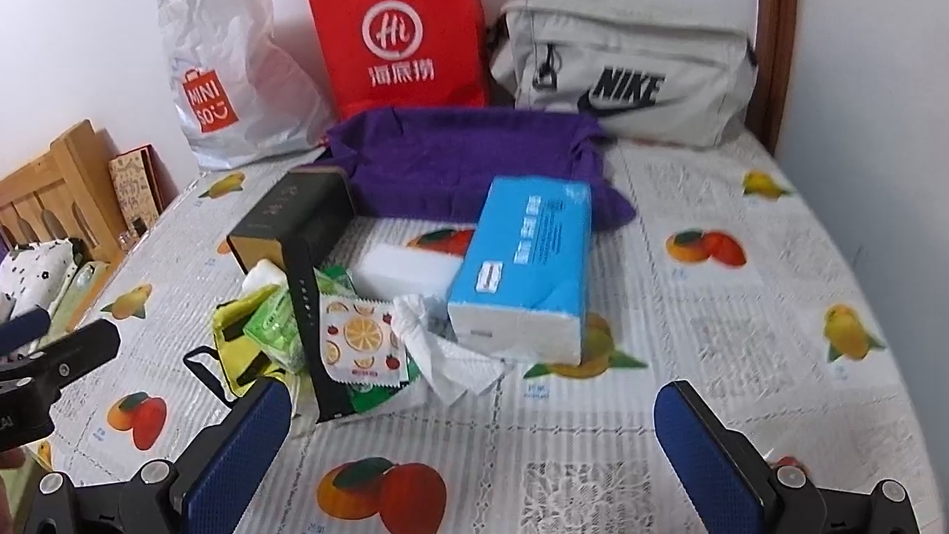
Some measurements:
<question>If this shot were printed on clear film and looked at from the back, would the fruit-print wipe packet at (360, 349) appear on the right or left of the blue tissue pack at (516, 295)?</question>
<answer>right</answer>
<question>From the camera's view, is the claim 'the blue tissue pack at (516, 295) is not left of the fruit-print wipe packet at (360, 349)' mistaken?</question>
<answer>no</answer>
